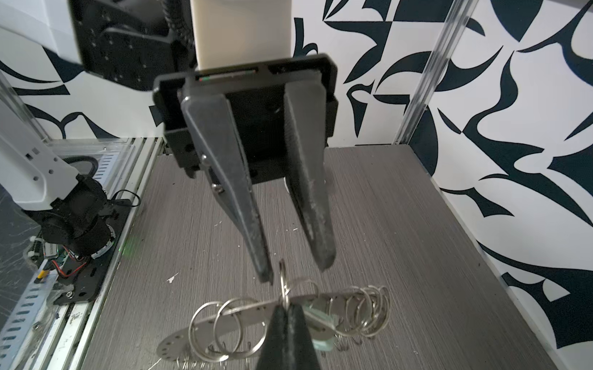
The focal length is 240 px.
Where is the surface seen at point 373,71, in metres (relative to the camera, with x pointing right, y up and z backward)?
(0.200, 0.281, -0.637)

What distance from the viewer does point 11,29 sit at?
0.595ft

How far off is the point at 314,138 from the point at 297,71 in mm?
46

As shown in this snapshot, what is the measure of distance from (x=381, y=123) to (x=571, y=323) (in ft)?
1.79

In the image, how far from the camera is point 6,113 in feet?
0.89

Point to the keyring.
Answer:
(177,340)

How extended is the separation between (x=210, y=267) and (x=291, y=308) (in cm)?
40.5

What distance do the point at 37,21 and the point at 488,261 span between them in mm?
747

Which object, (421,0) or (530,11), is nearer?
(530,11)

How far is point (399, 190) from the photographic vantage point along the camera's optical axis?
614mm

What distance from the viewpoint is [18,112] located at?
0.55 meters

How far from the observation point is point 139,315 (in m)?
0.39

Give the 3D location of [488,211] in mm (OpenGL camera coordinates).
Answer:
(407, -52, -532)

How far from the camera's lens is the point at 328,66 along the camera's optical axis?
139 mm

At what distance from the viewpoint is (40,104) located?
56.2 cm

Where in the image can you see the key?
[320, 327]

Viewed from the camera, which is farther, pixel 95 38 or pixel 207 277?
pixel 207 277

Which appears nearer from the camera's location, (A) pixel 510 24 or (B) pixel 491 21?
(A) pixel 510 24

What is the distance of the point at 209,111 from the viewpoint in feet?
0.36
